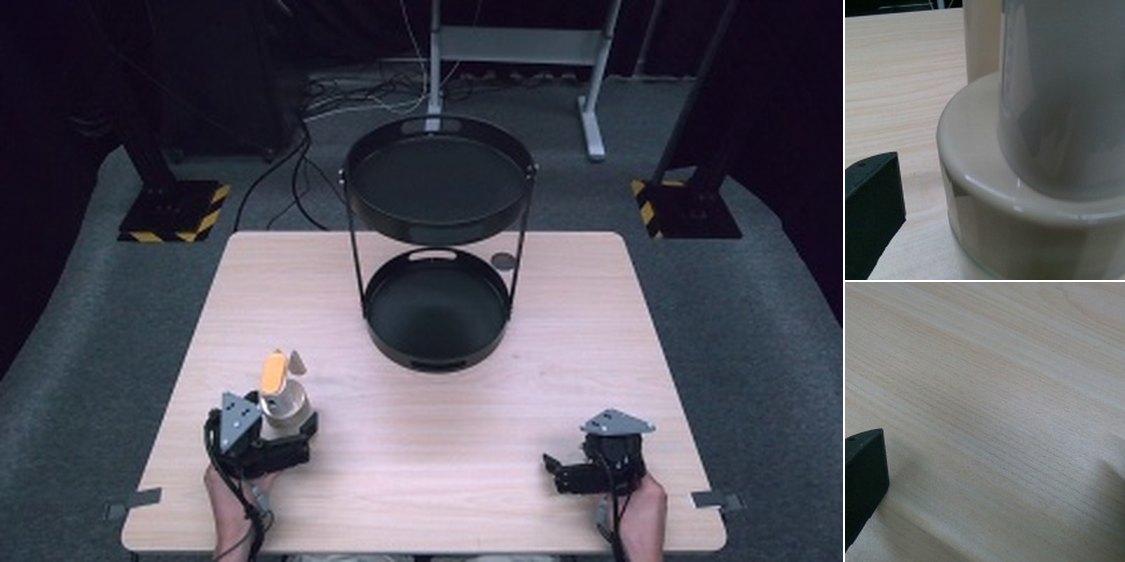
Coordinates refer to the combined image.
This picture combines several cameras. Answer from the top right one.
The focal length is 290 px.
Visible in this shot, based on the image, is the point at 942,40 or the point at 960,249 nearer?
the point at 960,249

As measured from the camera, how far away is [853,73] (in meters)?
0.31

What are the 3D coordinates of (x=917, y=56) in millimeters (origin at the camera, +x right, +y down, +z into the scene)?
(-74, -93, 336)

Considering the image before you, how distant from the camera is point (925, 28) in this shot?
40.0 cm

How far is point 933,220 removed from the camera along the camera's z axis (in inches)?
6.81

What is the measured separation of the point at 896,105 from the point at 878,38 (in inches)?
6.31

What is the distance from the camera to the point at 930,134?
0.23 metres

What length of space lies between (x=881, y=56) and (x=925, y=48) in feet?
0.16

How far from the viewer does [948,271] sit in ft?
0.49

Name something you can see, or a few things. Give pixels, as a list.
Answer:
- cream jar (1054, 214)

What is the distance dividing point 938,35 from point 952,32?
0.74 inches

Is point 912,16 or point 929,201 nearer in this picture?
point 929,201

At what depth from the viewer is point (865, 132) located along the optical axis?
0.24 m

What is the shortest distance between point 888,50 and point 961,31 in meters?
0.10

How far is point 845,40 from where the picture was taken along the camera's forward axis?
1.222 feet

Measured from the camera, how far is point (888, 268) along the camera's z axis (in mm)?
153

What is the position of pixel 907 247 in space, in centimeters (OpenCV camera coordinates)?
(-4.2, 5.8, 16.1)
